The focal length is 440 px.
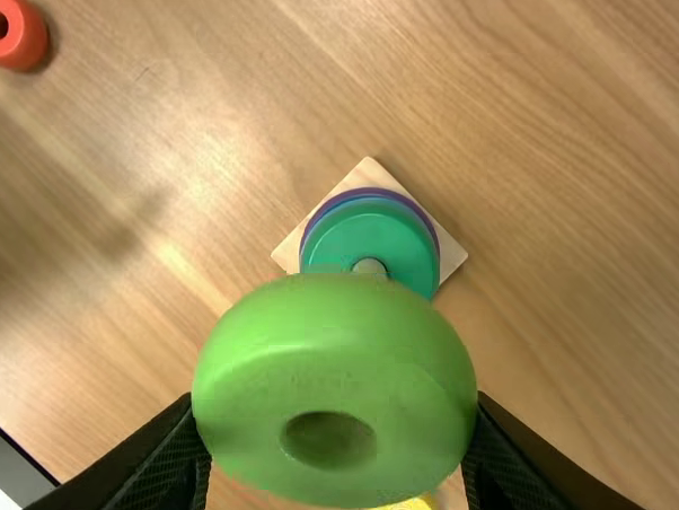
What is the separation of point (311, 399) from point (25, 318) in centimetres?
30.5

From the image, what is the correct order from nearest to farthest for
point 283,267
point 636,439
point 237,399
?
1. point 237,399
2. point 283,267
3. point 636,439

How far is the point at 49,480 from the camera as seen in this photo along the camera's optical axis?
1.051ft

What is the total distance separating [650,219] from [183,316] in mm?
301

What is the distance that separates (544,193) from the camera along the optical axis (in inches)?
10.55

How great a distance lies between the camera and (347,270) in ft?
0.592

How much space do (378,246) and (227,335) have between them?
0.108 metres

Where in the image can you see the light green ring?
(336,323)

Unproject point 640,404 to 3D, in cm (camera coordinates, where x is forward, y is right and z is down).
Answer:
(28.2, 19.4, 9.7)

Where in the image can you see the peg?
(369, 265)

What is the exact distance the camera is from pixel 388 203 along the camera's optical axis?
7.84 inches

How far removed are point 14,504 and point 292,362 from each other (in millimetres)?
383

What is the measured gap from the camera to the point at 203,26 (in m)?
0.265

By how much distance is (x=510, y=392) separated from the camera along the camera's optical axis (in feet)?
0.935

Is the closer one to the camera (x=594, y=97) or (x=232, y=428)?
(x=232, y=428)

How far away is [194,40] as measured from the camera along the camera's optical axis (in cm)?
26.7

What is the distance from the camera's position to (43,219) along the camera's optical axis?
0.286 meters

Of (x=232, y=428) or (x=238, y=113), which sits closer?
(x=232, y=428)

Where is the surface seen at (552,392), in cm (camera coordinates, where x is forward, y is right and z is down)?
(28.3, 13.8, 8.9)
